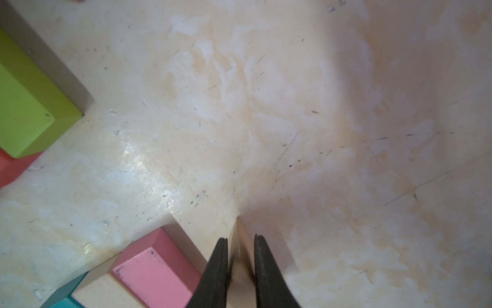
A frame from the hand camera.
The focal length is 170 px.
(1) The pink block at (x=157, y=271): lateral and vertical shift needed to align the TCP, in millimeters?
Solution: Left 50 millimeters, down 19 millimeters
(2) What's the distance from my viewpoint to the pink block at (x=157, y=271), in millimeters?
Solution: 102 millimeters
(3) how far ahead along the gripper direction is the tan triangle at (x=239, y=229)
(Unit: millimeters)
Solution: 16 millimeters
